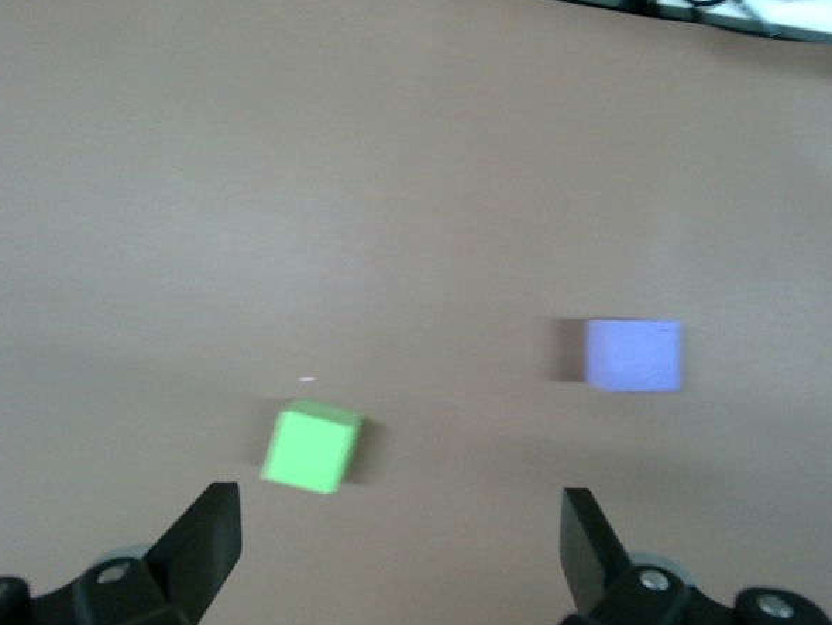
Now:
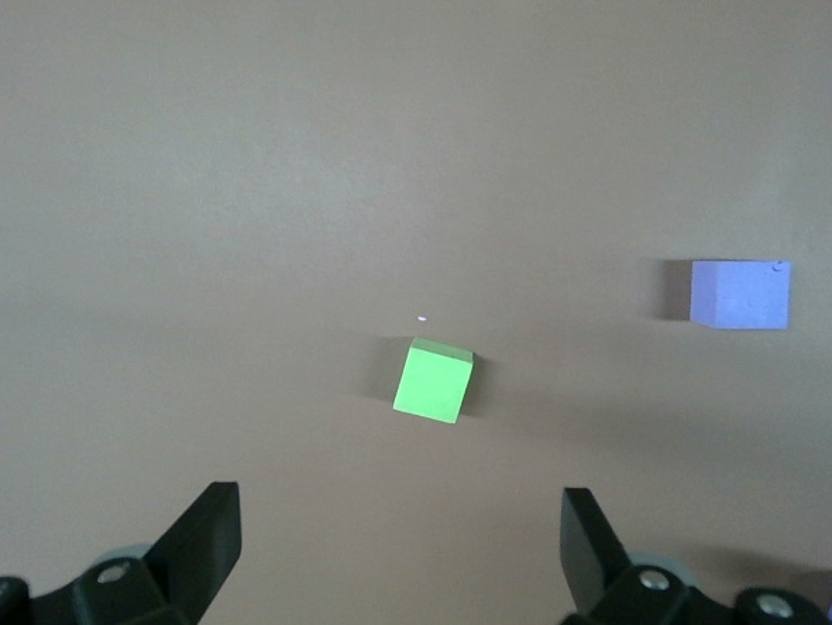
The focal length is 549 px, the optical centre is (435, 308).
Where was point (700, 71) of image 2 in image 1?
[588, 132]
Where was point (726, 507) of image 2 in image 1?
hidden
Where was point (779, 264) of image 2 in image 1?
[667, 324]
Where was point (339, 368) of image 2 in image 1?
[217, 432]
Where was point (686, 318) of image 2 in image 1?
[579, 378]
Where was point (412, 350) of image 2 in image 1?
[288, 414]
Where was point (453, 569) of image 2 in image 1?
out of view
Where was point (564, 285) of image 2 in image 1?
[457, 344]
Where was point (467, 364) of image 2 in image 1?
[348, 429]
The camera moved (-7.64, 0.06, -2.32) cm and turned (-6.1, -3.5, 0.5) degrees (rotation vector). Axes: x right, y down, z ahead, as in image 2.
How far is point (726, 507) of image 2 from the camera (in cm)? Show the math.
In image 1: hidden, so can't triangulate
Depth ≈ 55.6 cm
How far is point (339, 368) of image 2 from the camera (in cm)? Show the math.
In image 1: (217, 432)
Lens distortion: small
Without the rotation = (217, 432) rotated by (6.1, 3.5, -0.5) degrees = (259, 371)
Parallax in x = 259 - 339 = -80 px
Pixels from centre = 259 - 435 = -176 px
Depth = (focal length × move right - pixels from centre × move ahead) / parallax = (549 × (-7.64) - (-176) × (-2.32)) / (-80) = (-4194.36 - 408.32) / (-80) = -4602.68 / (-80) = 57.5 cm
